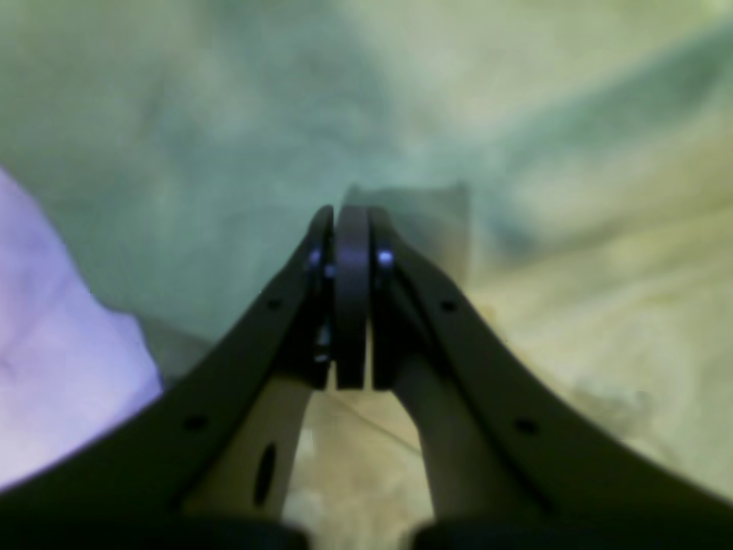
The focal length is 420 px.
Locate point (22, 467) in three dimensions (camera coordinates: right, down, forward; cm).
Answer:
(-15.6, 8.8, 18.5)

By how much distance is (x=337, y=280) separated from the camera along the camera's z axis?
8.9 cm

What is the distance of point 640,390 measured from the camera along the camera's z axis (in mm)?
150

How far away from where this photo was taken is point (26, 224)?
5.67 inches

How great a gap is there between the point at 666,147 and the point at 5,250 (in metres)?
0.223

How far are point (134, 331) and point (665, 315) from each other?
7.40 inches

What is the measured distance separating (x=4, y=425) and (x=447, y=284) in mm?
206

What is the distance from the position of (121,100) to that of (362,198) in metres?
0.081

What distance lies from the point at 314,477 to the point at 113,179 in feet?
0.447

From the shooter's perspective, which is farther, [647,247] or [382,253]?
[647,247]

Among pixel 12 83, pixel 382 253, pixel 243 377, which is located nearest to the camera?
pixel 243 377

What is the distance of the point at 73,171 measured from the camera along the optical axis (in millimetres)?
137

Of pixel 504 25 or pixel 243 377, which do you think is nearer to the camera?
pixel 243 377

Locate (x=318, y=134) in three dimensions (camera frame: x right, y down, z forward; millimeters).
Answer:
(-15, -43, 129)

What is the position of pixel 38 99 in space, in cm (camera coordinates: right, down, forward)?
(-10.4, -5.6, 13.0)

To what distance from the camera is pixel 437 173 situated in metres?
0.130

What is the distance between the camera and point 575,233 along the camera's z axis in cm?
13.3

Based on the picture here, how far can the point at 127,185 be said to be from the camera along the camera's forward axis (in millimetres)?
137

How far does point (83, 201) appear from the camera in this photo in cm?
14.0

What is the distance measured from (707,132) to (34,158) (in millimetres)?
209

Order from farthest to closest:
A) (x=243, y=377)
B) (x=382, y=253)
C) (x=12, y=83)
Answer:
(x=12, y=83)
(x=382, y=253)
(x=243, y=377)

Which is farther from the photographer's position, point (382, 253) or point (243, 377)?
point (382, 253)

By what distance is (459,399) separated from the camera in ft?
0.212
